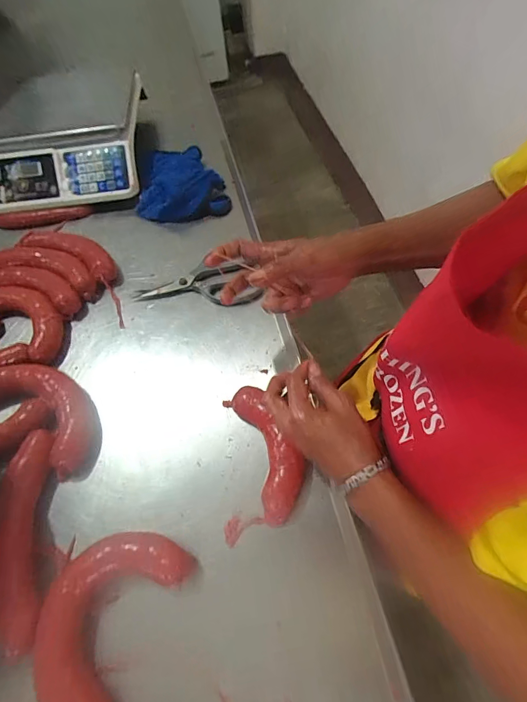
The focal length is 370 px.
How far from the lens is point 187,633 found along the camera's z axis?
0.37 meters

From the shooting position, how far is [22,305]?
0.57 m

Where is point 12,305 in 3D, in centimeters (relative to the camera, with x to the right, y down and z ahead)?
(-38.9, -7.1, 57.1)

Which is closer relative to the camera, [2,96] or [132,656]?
[132,656]

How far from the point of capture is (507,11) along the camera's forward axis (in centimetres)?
92.0

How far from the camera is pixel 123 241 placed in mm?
644

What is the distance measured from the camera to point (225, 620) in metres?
0.38

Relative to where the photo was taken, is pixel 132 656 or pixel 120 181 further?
pixel 120 181

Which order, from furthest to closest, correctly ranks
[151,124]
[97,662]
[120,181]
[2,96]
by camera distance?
[151,124] → [2,96] → [120,181] → [97,662]

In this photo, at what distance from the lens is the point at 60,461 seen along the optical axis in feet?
1.44

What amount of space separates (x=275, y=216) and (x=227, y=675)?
172.6cm

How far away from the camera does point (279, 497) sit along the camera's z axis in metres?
0.41

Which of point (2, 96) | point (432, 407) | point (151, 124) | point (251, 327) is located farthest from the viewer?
point (151, 124)

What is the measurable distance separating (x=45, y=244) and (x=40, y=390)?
0.26 metres

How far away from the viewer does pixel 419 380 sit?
0.944 ft

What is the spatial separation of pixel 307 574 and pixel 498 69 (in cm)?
142.3

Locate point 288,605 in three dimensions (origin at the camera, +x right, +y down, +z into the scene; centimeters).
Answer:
(2.7, 26.8, 38.8)

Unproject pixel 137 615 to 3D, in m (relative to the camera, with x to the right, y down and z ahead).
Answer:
(-0.127, 0.268, 0.372)

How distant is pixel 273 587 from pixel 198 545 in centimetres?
9.2

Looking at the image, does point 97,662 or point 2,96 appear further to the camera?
point 2,96

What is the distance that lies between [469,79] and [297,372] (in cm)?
120.6

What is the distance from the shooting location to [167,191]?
65.3 cm

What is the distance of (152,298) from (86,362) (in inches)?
5.33
